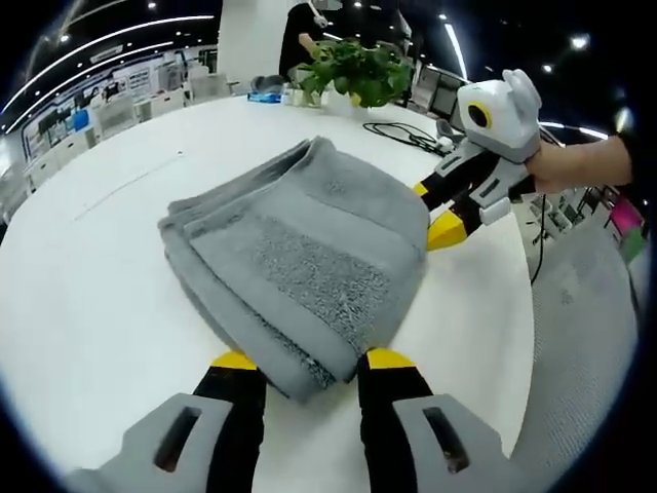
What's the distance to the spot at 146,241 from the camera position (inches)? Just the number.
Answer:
6.5
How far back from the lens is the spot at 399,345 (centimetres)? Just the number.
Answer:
13.9
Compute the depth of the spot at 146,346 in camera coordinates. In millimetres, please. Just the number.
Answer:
104
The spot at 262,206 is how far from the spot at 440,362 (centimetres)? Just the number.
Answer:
18.5
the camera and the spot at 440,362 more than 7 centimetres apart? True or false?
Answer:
true
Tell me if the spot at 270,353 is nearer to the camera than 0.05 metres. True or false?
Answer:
false
